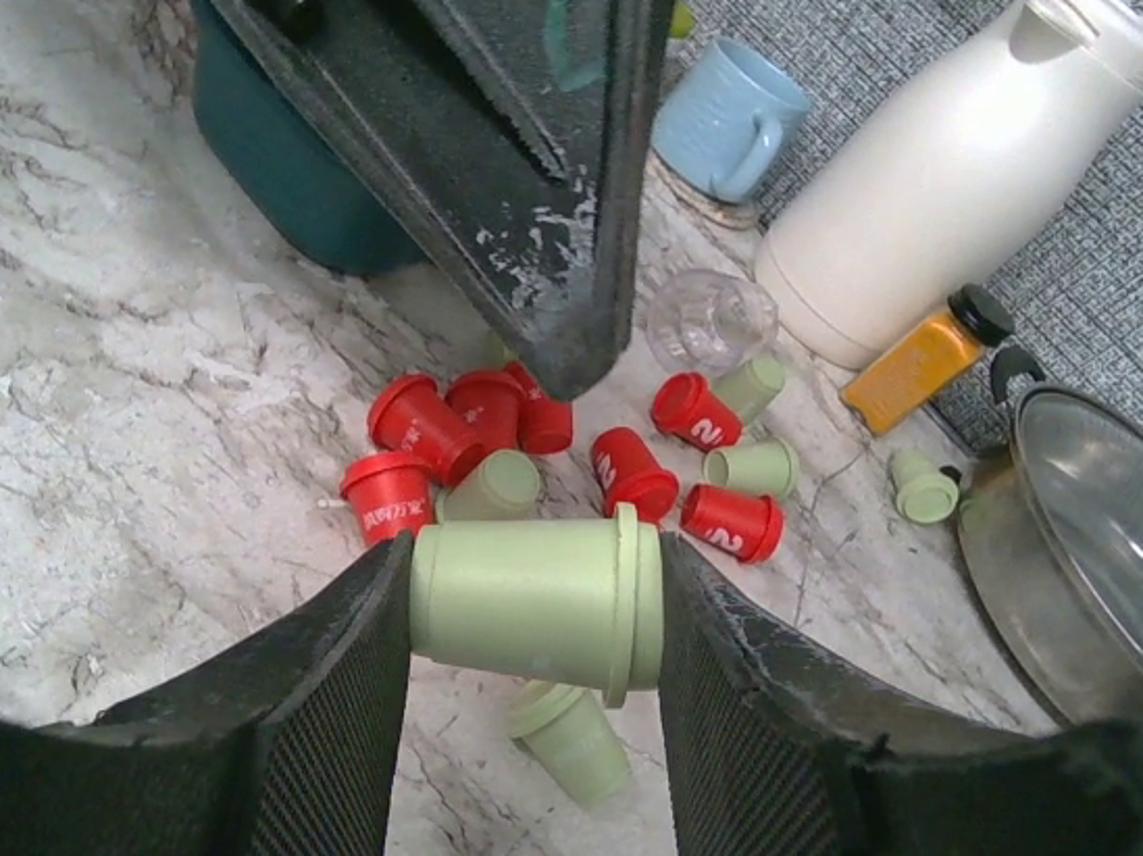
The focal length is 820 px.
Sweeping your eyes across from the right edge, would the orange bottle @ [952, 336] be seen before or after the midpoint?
before
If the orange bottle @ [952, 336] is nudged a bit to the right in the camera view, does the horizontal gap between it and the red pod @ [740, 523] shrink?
no
